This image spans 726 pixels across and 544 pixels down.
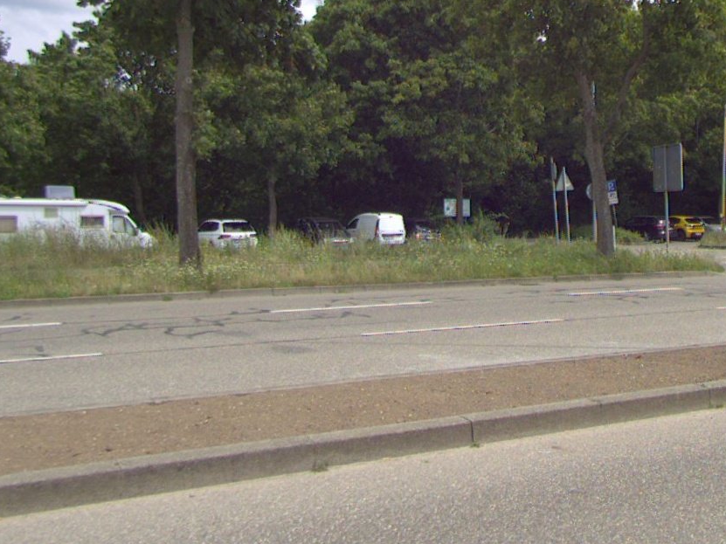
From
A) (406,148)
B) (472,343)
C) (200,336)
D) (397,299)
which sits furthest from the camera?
(406,148)

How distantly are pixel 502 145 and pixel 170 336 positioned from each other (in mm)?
34188

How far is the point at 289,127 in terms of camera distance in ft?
121

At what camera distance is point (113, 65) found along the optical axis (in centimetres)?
3796

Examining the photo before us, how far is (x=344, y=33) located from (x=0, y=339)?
112 ft

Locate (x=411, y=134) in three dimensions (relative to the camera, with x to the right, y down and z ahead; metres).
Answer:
(2.38, -6.50, 41.75)

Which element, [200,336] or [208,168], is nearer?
[200,336]

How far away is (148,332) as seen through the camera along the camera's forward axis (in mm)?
10063

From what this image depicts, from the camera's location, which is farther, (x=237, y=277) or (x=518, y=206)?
(x=518, y=206)

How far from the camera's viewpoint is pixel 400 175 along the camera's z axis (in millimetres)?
47231

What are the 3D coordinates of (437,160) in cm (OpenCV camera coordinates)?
(386, -551, 4362)

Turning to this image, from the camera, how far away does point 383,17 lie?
1671 inches

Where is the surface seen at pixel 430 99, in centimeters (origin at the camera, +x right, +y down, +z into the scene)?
(362, -889, 4542)

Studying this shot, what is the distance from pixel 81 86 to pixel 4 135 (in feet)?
17.4

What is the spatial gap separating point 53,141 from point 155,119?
209 inches

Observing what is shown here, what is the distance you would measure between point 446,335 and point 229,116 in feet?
101

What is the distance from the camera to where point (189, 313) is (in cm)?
1246

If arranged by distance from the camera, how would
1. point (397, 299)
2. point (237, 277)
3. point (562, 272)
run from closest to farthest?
point (397, 299) → point (237, 277) → point (562, 272)

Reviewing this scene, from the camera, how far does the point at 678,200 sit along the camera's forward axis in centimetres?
5877

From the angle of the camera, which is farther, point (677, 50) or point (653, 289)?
point (677, 50)

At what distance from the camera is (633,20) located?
77.7 ft

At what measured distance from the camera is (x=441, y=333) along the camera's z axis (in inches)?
376

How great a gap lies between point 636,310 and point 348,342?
184 inches
